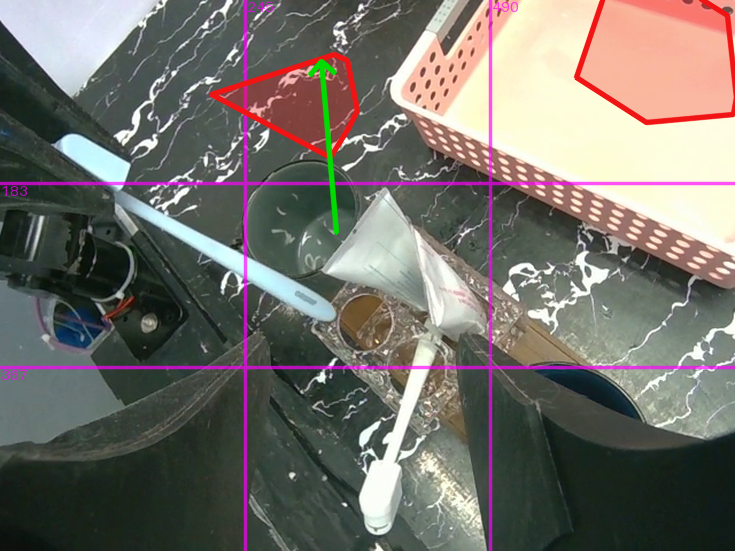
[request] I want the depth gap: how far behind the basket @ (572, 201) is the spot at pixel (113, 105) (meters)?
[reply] Roughly 0.245 m.
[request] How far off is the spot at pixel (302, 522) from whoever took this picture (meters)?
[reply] Roughly 0.410 m.
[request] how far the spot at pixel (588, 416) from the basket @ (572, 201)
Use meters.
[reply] Roughly 0.316 m.
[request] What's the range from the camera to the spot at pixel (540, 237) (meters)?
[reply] Roughly 0.405 m.
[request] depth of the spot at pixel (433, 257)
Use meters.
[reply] Roughly 0.244 m.
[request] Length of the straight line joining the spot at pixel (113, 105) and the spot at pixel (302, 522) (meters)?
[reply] Roughly 0.528 m.
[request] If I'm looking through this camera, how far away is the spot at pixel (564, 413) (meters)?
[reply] Roughly 0.082 m.
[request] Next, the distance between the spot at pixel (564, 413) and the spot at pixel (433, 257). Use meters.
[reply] Roughly 0.165 m.
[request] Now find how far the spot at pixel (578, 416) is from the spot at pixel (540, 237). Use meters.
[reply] Roughly 0.345 m.
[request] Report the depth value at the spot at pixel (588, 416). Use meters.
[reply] Roughly 0.082 m.
